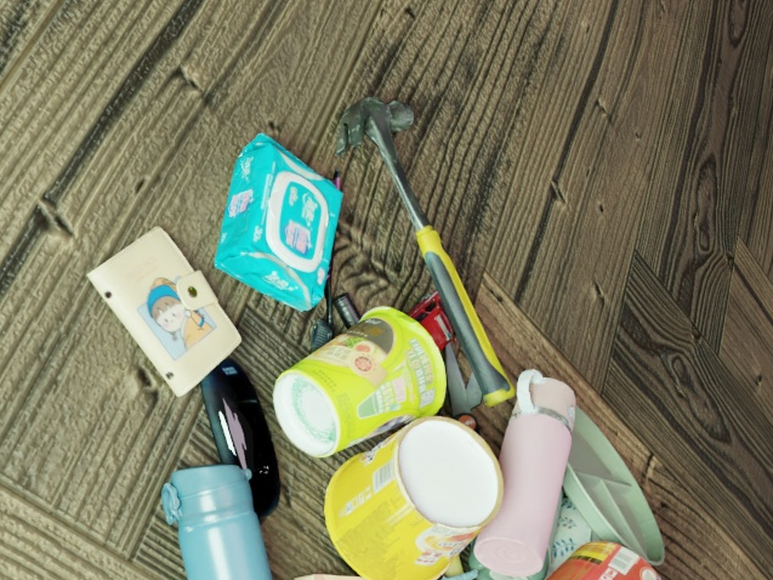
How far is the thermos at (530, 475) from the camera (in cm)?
105.9
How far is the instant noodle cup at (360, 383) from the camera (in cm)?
97.2
